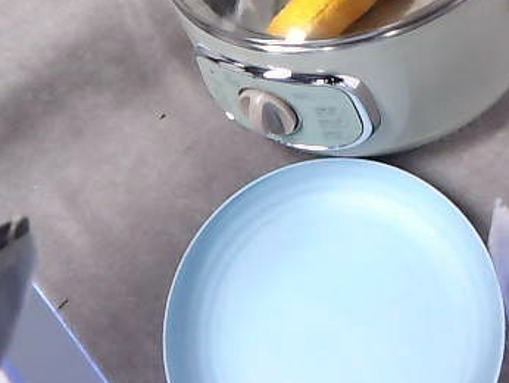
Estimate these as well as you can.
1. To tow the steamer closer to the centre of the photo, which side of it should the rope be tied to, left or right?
left
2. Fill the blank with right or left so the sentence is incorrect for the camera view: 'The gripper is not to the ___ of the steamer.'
left
